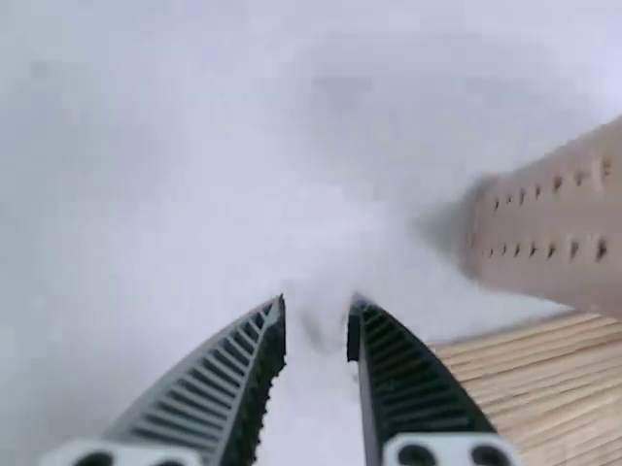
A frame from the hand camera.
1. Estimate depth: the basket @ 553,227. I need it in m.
0.164 m
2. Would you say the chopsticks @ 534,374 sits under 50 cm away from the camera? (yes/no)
yes
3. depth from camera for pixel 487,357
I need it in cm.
26.7 cm
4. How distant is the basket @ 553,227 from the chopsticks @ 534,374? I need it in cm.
14.0 cm
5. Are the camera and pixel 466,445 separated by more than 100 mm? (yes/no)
no
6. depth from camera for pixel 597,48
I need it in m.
0.279 m
